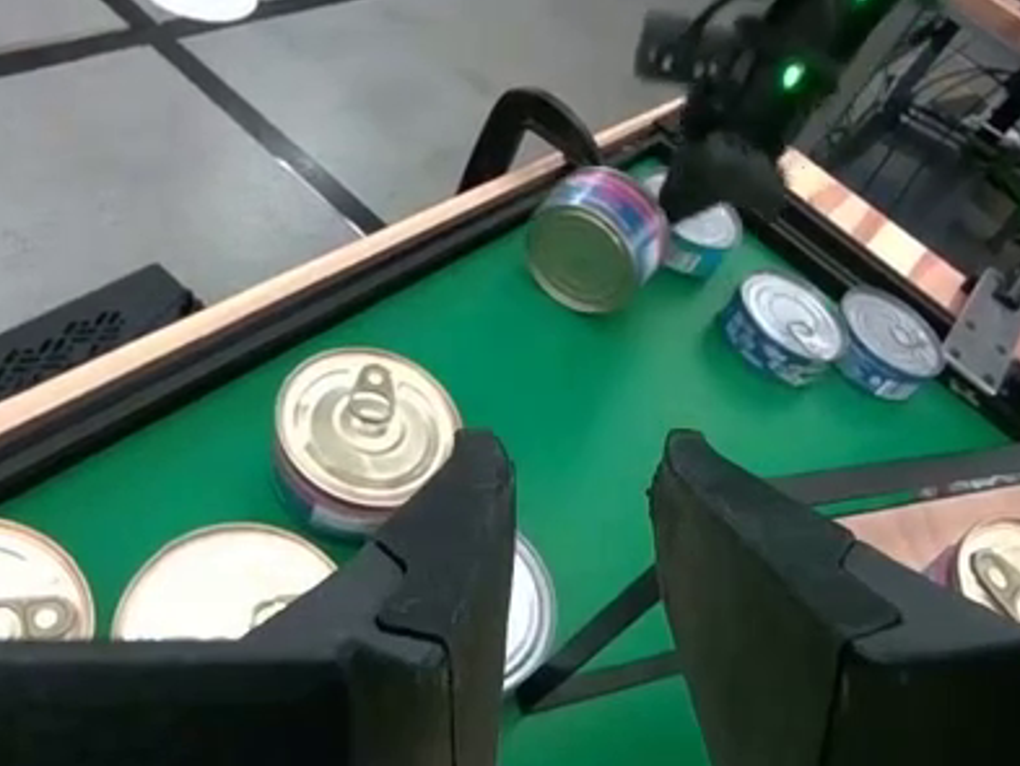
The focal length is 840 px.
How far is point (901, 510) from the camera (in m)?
0.319
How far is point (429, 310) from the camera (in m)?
0.512
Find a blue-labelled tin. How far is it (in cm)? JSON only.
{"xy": [894, 357], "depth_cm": 60.7}
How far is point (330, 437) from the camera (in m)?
0.377
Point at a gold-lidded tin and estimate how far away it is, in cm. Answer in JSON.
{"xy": [369, 421], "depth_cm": 39.2}
